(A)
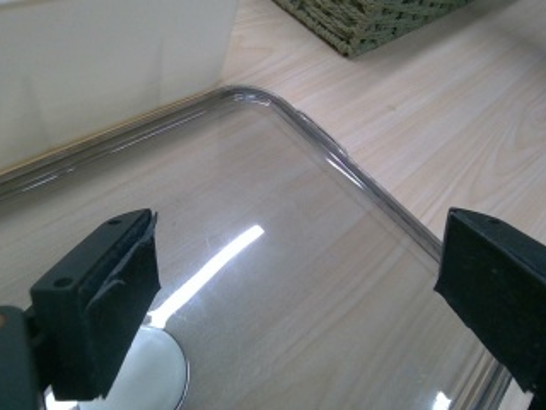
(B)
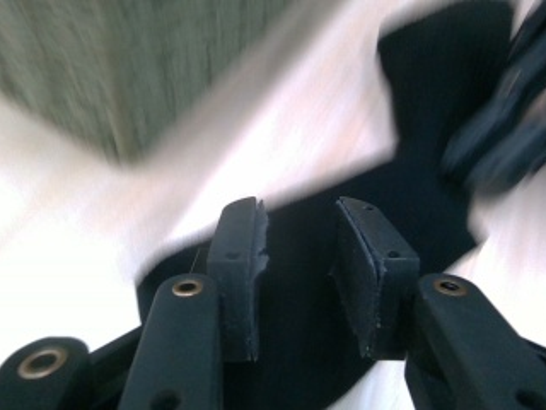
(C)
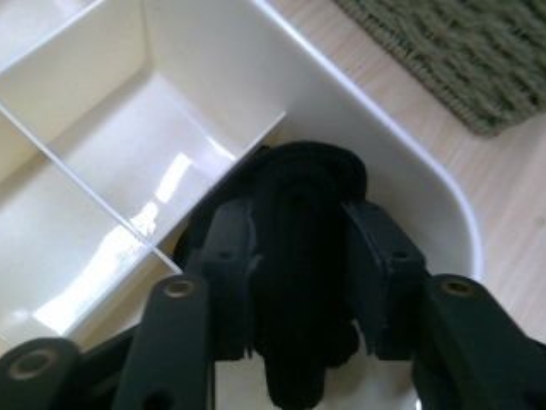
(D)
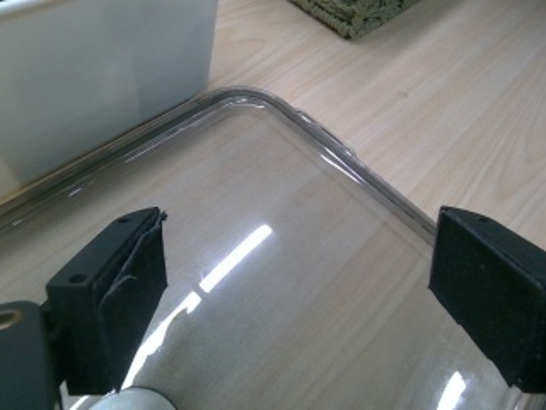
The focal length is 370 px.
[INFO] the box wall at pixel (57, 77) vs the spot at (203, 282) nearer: the box wall at pixel (57, 77)
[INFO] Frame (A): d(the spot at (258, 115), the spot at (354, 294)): 11.5 centimeters
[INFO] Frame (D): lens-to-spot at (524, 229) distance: 19.0 centimeters
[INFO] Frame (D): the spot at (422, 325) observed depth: 15.2 centimeters
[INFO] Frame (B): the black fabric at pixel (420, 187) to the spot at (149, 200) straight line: 11.7 centimeters
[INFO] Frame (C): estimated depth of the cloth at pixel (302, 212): 7.7 centimeters
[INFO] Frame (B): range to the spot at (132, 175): 14.1 centimeters
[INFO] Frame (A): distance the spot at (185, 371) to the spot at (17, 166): 11.3 centimeters
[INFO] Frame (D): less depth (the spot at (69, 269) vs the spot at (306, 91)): the spot at (69, 269)
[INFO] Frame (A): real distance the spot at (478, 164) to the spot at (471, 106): 6.3 centimeters
